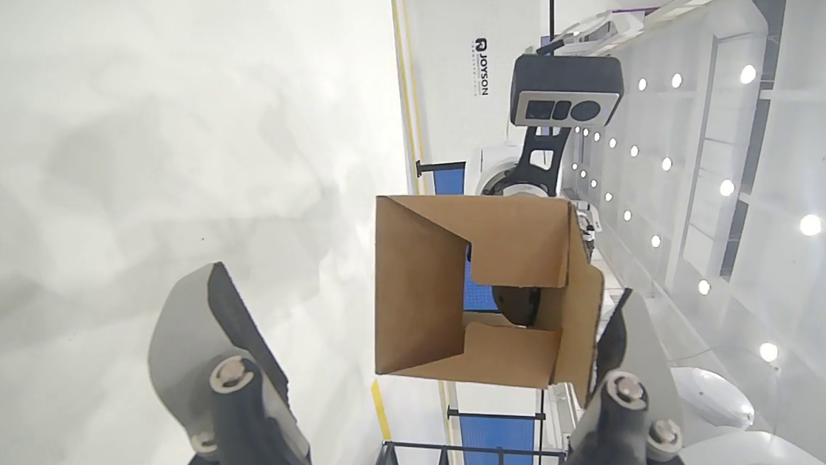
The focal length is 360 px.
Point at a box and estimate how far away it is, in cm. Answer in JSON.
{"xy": [524, 240], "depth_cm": 14.7}
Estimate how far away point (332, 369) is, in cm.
40.8
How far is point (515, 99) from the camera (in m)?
0.225
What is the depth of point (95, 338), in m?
0.156
